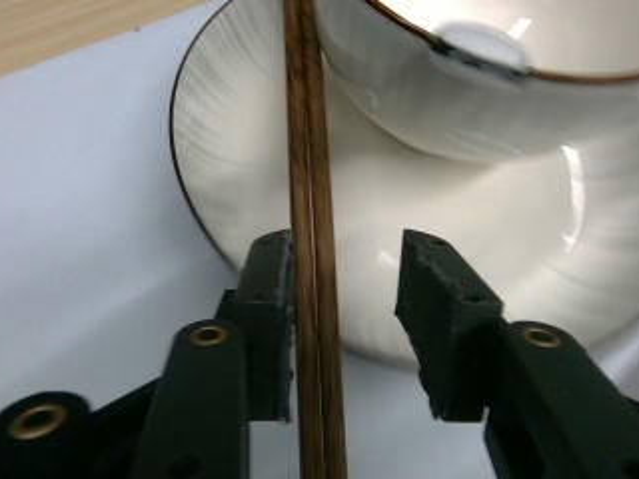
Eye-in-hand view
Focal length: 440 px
1. the point at (190, 34) or the point at (350, 56) nearer to camera
a) the point at (190, 34)
b) the point at (350, 56)
b)
2. Which one is deeper in the image, the point at (478, 156) or the point at (486, 384)?
a) the point at (486, 384)
b) the point at (478, 156)
b)
3. What's the camera's distance to the point at (138, 78)?
a) 18.6 centimetres
b) 8.5 centimetres
c) 27.6 centimetres
d) 12.6 centimetres
a)
4. Camera-to-point at (436, 190) range?
a) 79.6 centimetres
b) 36.9 centimetres
c) 17.1 centimetres
d) 172.0 centimetres
c)
5. How far back from the lens is the point at (526, 436)?
a) 14.2 centimetres
b) 6.6 centimetres
b)
6. Distance between the point at (350, 56) and the point at (436, 190) please
a) 1.5 centimetres
b) 0.7 centimetres
c) 3.2 centimetres
d) 6.8 centimetres
d)
